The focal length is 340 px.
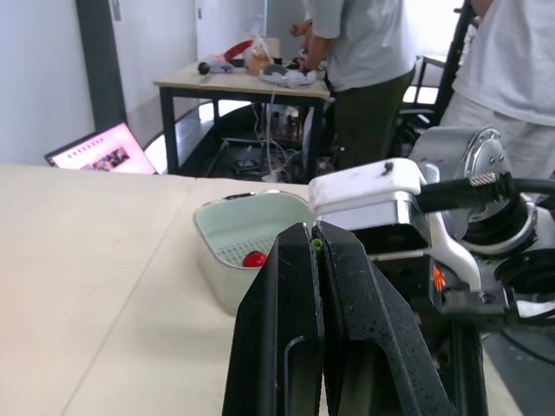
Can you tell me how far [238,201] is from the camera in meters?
0.458

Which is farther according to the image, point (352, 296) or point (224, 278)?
point (224, 278)

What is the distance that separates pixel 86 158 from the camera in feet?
2.860

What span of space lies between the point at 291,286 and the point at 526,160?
109.4cm

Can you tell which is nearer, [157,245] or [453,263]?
[453,263]

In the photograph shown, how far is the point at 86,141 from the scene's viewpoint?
88.4 centimetres

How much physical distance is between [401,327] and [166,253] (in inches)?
17.21

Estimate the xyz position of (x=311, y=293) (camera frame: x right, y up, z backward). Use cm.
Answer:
(0.6, -1.6, -6.4)

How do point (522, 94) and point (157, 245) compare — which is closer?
point (157, 245)

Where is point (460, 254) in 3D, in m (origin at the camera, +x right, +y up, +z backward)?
(0.090, -0.024, -0.169)

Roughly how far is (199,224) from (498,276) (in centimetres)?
30.0

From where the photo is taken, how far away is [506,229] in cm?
26.5

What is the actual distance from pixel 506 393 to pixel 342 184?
0.309 metres

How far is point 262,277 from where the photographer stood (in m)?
0.071

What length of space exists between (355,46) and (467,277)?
1094 mm

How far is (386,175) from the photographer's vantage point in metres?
0.130

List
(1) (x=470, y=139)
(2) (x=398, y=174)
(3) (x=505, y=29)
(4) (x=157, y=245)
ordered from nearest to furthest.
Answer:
(2) (x=398, y=174) → (1) (x=470, y=139) → (4) (x=157, y=245) → (3) (x=505, y=29)

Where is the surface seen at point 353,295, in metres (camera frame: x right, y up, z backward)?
(0.014, -0.017, -0.064)

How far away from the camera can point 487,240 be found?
0.273 m

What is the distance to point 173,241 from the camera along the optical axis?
484 mm

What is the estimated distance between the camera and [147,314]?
1.217 feet

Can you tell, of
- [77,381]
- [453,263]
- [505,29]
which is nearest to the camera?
[453,263]

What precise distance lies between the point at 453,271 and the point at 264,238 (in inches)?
12.17
